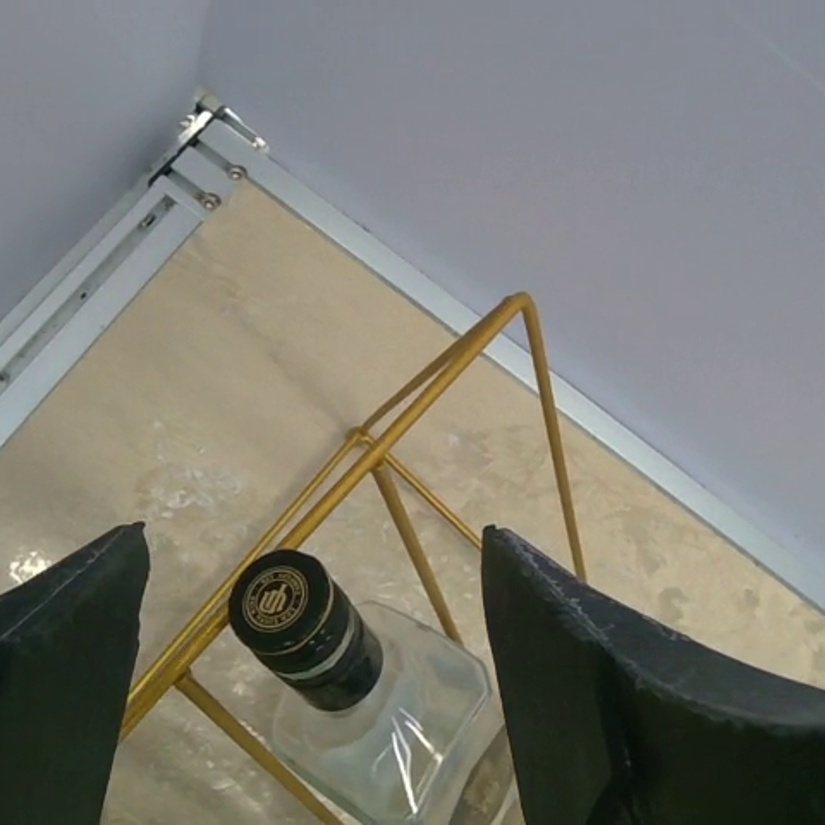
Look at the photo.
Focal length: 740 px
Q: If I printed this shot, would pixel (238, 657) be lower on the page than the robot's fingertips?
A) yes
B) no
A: A) yes
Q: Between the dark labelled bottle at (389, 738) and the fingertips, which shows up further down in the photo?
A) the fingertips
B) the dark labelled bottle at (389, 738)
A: B) the dark labelled bottle at (389, 738)
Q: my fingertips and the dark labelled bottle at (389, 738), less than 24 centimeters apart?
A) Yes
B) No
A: A) Yes
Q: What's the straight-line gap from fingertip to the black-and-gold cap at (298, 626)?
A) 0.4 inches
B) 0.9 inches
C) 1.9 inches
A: C) 1.9 inches
